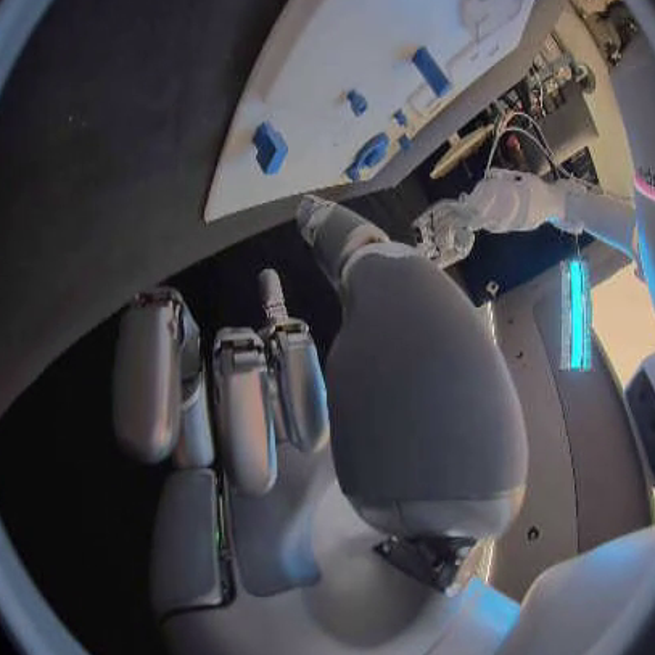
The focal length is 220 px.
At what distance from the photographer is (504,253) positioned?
209.9 centimetres

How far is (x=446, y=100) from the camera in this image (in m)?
0.248

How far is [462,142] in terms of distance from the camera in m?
1.139

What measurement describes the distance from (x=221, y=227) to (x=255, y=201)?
1.75 inches

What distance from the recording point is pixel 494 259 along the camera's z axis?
7.218 feet

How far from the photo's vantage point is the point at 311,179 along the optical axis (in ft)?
0.828

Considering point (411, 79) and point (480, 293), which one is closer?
point (411, 79)

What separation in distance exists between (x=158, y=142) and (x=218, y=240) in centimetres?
15.0

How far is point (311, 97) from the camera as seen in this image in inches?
4.33

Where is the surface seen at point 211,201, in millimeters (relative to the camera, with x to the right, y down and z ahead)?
(-100, -85, 158)

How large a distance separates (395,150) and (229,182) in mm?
352

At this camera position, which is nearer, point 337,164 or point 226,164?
point 226,164

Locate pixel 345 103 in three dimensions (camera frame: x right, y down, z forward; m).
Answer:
(0.013, -0.142, 0.135)

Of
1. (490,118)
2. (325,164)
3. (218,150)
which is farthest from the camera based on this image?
(490,118)

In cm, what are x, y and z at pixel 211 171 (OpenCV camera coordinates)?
(-9.0, -9.4, 13.4)

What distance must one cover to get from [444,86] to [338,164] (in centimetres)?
17.6

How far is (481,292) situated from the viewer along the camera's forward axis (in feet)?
7.855

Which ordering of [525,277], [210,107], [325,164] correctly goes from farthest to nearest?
[525,277]
[325,164]
[210,107]

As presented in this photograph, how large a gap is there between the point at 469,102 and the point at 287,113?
48.9 cm

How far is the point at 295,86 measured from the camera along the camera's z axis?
0.310 ft

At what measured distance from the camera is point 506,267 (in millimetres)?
2135

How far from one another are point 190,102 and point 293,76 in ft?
0.193

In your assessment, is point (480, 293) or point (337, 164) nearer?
point (337, 164)
